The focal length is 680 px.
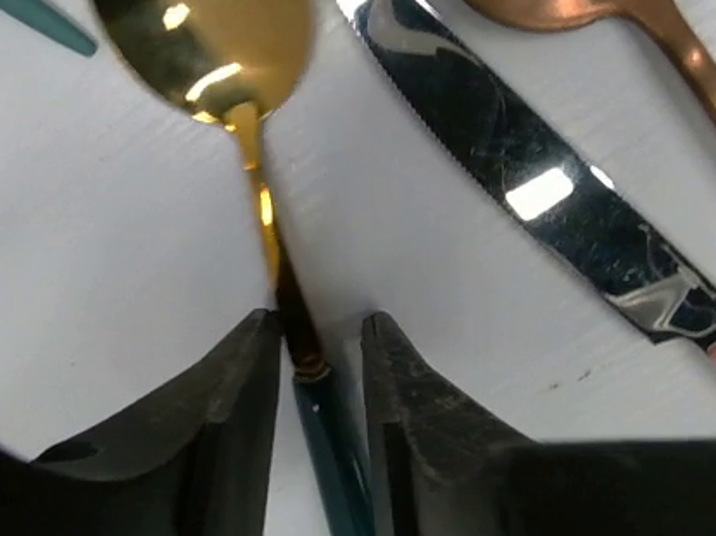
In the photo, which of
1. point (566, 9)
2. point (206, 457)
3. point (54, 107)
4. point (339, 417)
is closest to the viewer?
point (206, 457)

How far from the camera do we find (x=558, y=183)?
12.9 centimetres

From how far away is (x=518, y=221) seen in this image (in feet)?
0.440

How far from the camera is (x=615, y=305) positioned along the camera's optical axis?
139 millimetres

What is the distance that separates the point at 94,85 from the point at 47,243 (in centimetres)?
3.9

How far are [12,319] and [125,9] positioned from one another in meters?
0.080

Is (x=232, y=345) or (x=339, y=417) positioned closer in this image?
(x=232, y=345)

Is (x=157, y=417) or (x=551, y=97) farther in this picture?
(x=551, y=97)

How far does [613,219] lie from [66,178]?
0.112 metres

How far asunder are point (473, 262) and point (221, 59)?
6.4 cm

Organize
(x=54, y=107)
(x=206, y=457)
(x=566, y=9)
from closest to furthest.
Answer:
(x=206, y=457) < (x=566, y=9) < (x=54, y=107)

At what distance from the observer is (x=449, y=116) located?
4.95 inches

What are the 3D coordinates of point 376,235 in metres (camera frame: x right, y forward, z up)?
(0.004, 0.140, 0.007)

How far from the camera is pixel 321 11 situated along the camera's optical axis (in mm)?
122

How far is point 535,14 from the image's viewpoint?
109 mm

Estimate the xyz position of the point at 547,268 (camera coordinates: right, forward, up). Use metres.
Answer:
(0.039, 0.139, 0.000)

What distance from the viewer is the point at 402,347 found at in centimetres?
11.6

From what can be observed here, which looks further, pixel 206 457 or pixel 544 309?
pixel 544 309

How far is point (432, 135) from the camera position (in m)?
0.130

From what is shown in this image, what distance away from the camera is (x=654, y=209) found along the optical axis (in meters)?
0.131

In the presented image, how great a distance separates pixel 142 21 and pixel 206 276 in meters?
0.054

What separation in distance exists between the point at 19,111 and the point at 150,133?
28 millimetres

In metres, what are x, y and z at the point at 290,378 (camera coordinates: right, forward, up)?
(-0.016, 0.157, -0.025)
